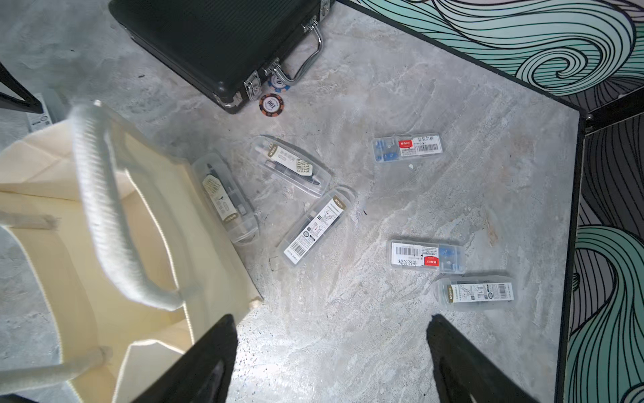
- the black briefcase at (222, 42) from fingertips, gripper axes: left by 153 mm, up by 131 mm, forward by 321 mm
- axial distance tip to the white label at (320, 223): 228 mm
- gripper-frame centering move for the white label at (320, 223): left by 10 mm, down by 94 mm
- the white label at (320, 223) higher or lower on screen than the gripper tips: higher
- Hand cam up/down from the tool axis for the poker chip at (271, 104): up
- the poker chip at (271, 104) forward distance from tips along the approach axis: 349 mm
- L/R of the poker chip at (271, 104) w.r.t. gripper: left
